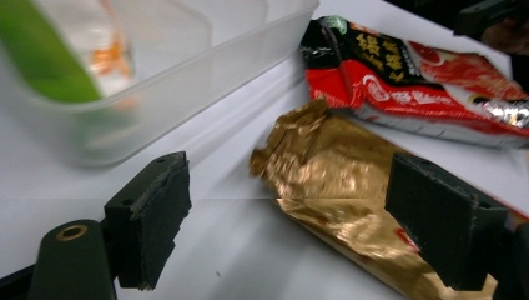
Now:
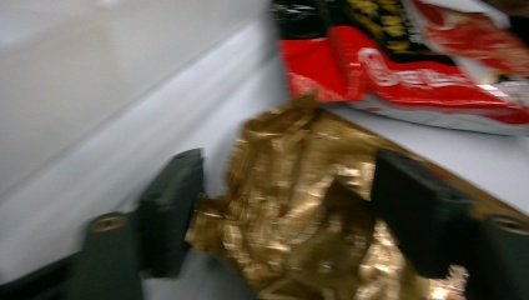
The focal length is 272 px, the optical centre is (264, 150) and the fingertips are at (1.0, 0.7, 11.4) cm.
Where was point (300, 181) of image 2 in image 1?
[314, 150]
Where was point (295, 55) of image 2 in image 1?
[315, 78]
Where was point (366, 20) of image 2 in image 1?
[372, 58]
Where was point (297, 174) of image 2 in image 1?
[312, 146]
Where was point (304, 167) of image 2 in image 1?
[317, 143]
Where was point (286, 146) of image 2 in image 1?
[306, 132]
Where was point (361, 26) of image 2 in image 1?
[366, 61]
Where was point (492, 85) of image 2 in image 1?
[472, 105]
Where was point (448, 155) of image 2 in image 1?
[439, 156]
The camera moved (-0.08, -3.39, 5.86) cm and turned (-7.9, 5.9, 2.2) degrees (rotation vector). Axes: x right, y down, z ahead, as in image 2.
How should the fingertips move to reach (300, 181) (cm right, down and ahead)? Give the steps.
Same point in image 1: (314, 150)
Lens distortion: small
Without the rotation = (314, 150) rotated by (7.9, -5.9, -2.2) degrees = (285, 111)
Parallax in y = 111 − 181 = -70 px
Pixels from centre = 111 − 150 = -39 px
Depth = (focal length × move down − pixels from centre × move ahead) ÷ parallax = (272 × (-3.39) − (-39) × 5.86) ÷ (-70) = (-922.08 − (-228.54)) ÷ (-70) = -693.54 ÷ (-70) = 9.9 cm
Right of the camera = (x − centre x) × depth ÷ focal length = (300 − 264) × 9.9 ÷ 272 = 1.3 cm
Down from the camera = (y − centre y) × depth ÷ focal length = (181 − 150) × 9.9 ÷ 272 = 1.1 cm
From the fingertips = (right, down, depth) − fingertips = (1.3, 1.1, 9.9) − (1.0, 0.7, 11.4) = (0.3, 0.4, -1.5) cm
Is that point where the fingertips would close? yes
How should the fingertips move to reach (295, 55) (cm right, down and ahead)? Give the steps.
Same point in image 1: (315, 78)
Lens distortion: small
Without the rotation = (315, 78) rotated by (7.9, -5.9, -2.2) degrees = (285, 36)
Parallax in y = 36 − 55 = -19 px
Pixels from centre = 36 − 150 = -114 px
Depth = (focal length × move down − pixels from centre × move ahead) ÷ parallax = (272 × (-3.39) − (-114) × 5.86) ÷ (-19) = (-922.08 − (-668.04)) ÷ (-19) = -254.04 ÷ (-19) = 13.4 cm
Right of the camera = (x − centre x) × depth ÷ focal length = (295 − 264) × 13.4 ÷ 272 = 1.5 cm
Down from the camera = (y − centre y) × depth ÷ focal length = (55 − 150) × 13.4 ÷ 272 = -4.7 cm
From the fingertips = (right, down, depth) − fingertips = (1.5, -4.7, 13.4) − (1.0, 0.7, 11.4) = (0.5, -5.4, 2.0) cm
Is that point where the fingertips would close? no
